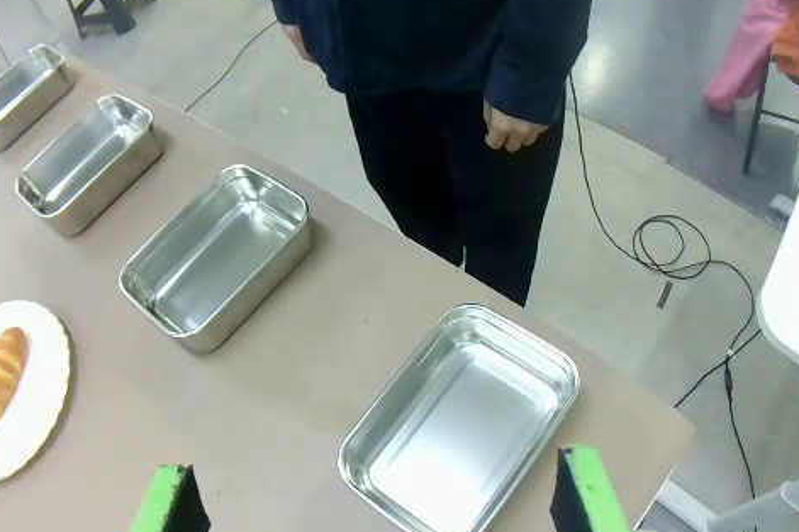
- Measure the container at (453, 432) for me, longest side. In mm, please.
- About 184 millimeters, I think.
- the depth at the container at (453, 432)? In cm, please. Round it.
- The depth is 50 centimeters.
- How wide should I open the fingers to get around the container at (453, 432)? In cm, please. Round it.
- It measures about 13 centimeters.
